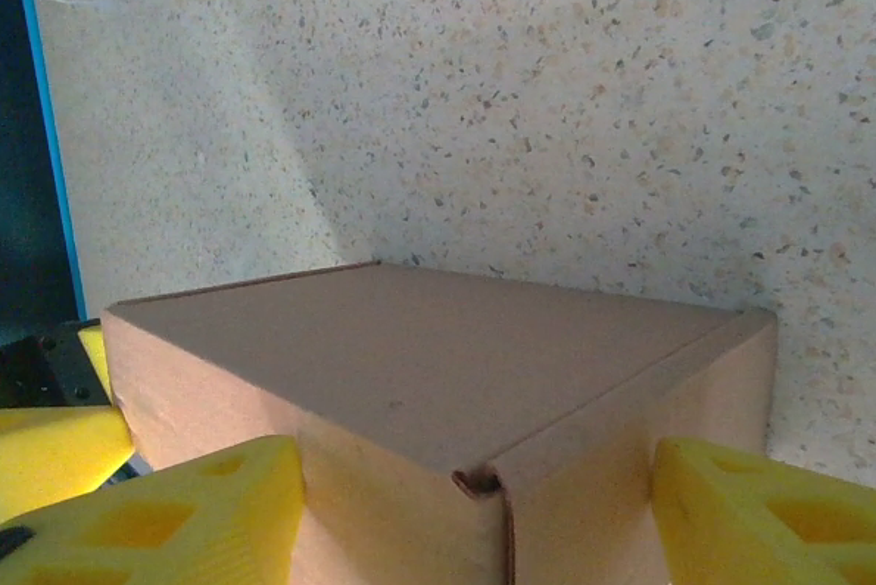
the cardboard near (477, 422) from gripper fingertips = 11mm
